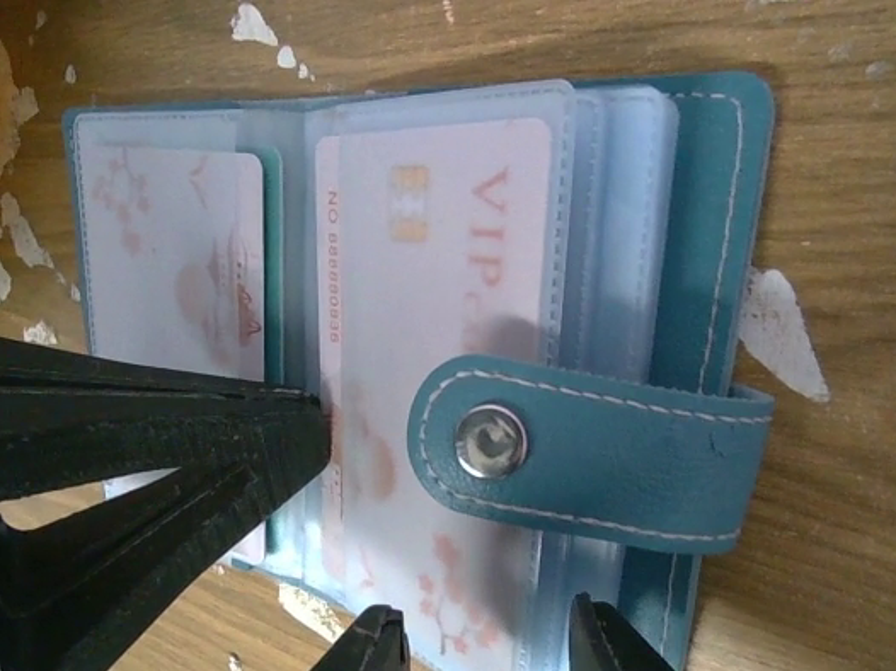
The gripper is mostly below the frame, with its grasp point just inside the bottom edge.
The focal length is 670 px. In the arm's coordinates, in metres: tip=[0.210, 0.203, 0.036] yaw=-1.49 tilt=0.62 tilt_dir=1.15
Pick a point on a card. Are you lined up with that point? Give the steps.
Card: at (171, 217)
Going straight down, the gripper lands at: (516, 618)
Error right in the picture ≈ -0.082 m
Error up in the picture ≈ 0.066 m
Picture right, in the arm's axes = (cos(yaw), sin(yaw)) = (cos(-1.49), sin(-1.49)) = (0.081, -0.997)
Picture up, in the arm's axes = (-sin(yaw), cos(yaw)) = (0.997, 0.081)
Move = error right × picture right + error up × picture up = -0.082 × (0.081, -0.997) + 0.066 × (0.997, 0.081) = (0.059, 0.087) m
New position = tip + move = (0.210, 0.203) + (0.059, 0.087) = (0.269, 0.290) m
Length of the move = √(0.059² + 0.087²) = 0.105 m
Lined up (within 0.02 m)? 0.105 ≥ 0.02, so no
